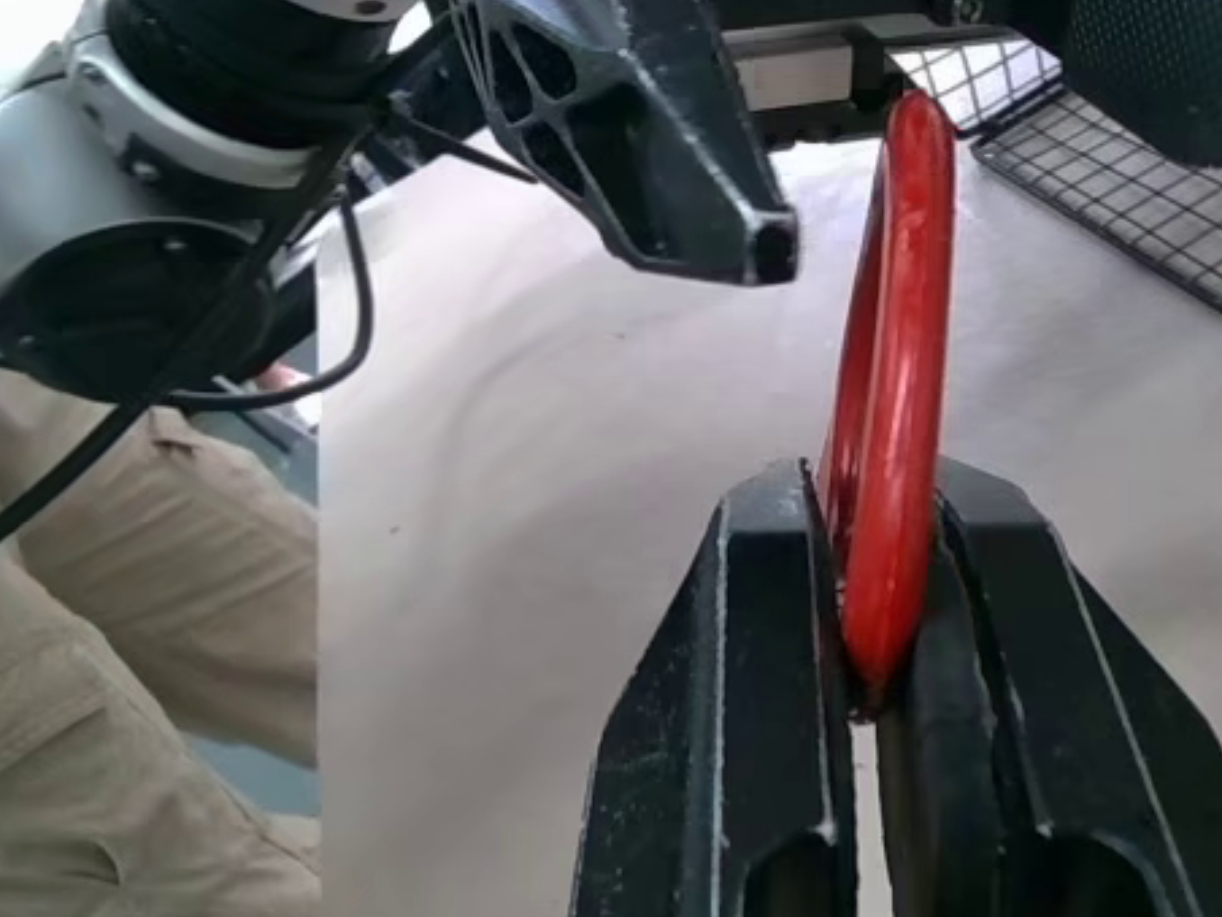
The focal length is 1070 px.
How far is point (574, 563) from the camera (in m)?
0.292
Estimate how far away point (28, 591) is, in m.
0.701
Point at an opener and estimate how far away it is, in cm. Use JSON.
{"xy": [890, 366], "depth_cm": 6.6}
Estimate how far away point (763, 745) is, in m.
0.060
